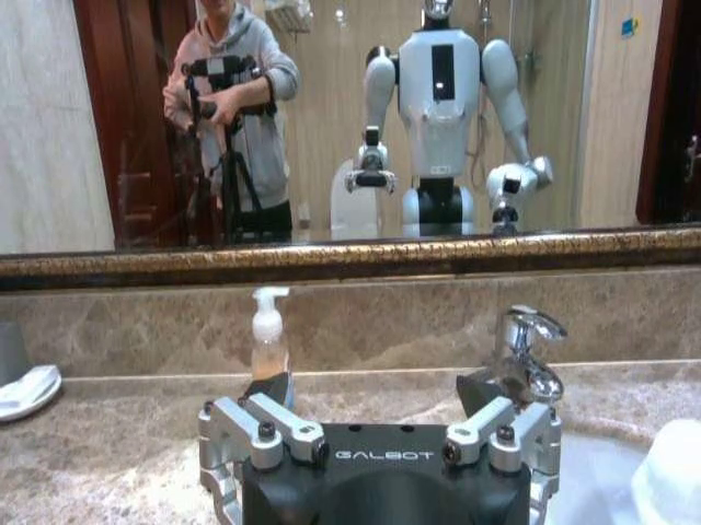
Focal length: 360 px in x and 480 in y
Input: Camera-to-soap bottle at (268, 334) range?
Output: roughly 18.6 inches
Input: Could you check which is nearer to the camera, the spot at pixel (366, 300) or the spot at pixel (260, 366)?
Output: the spot at pixel (260, 366)
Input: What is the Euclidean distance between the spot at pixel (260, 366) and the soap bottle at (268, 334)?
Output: roughly 1.4 inches
